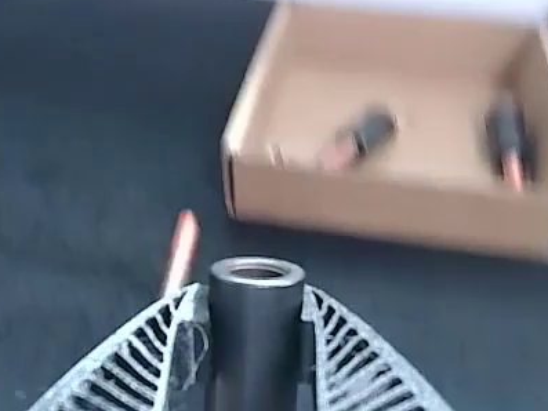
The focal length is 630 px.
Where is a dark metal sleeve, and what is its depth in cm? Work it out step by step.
Position in the image: (256, 293)
Edge pixels: (212, 356), (300, 359)
Size in pixels = sqrt((300 - 212)**2 + (359 - 356)**2) = 88 px
Real size ~ 1.8 cm
Depth = focal length * real size / size in pixels = 630 * 1.8 / 88 = 12.9 cm
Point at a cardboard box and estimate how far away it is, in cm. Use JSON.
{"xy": [429, 189], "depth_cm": 26.4}
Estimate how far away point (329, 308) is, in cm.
12.6
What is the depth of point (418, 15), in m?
0.370
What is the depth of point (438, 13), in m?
0.369
